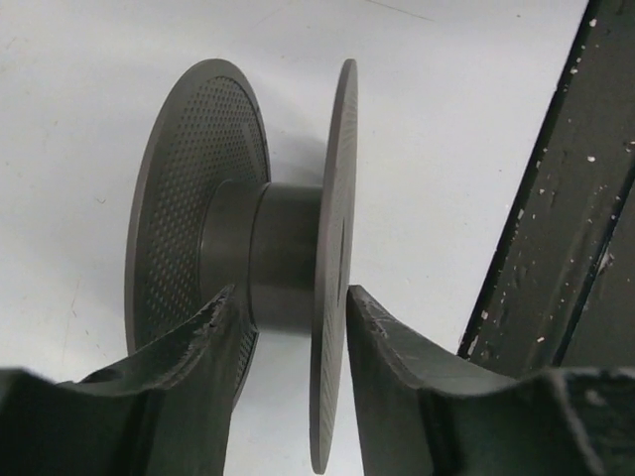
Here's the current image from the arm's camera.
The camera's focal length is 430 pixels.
Query: What depth does the camera see the surface at (253, 416) at?
Result: 345 mm.
Query: Kindly provide the distance between the surface at (233, 298) and the surface at (185, 305).
Result: 59 mm.
Query: Give the 3D distance separating the surface at (253, 416) and the surface at (574, 328).
Result: 250 mm.
Query: Give me the range from the camera to the surface at (233, 298).
Result: 128 mm.
